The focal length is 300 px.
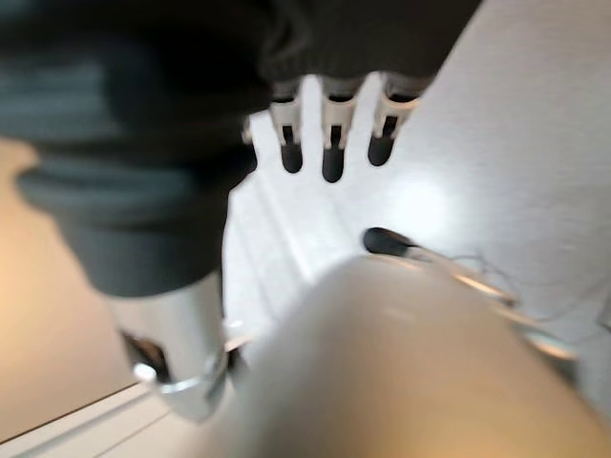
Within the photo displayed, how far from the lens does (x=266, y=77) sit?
0.09m

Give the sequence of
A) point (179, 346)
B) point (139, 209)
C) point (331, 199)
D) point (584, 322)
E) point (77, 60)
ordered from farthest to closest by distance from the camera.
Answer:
point (331, 199)
point (584, 322)
point (179, 346)
point (139, 209)
point (77, 60)

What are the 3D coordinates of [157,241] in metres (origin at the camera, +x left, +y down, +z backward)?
(0.045, -0.001, -0.101)

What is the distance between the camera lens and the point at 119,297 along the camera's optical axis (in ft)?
0.38

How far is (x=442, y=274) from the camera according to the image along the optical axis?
216 mm

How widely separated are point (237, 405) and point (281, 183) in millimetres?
783

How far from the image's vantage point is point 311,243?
2.679ft

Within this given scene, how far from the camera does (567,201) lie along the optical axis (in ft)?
1.79

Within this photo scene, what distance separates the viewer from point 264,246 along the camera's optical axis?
92.0 centimetres

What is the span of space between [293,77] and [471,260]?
0.63 meters

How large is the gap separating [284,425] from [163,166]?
0.12 m

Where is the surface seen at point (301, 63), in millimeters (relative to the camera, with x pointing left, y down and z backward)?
(-3, -51, -85)

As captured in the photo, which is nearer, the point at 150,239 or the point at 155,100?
the point at 155,100

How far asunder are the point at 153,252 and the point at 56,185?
32 millimetres

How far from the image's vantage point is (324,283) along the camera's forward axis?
6.66 inches

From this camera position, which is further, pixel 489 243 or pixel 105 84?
pixel 489 243

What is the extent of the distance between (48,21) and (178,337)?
116mm

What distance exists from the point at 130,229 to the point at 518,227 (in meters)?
0.68

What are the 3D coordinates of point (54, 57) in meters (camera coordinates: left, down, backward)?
(0.048, -0.038, -0.061)

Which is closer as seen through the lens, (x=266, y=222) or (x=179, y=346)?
(x=179, y=346)

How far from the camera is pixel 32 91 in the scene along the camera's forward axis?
0.212ft

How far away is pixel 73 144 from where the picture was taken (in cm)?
7.4

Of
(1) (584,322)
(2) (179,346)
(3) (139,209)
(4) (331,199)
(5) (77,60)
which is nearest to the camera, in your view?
(5) (77,60)
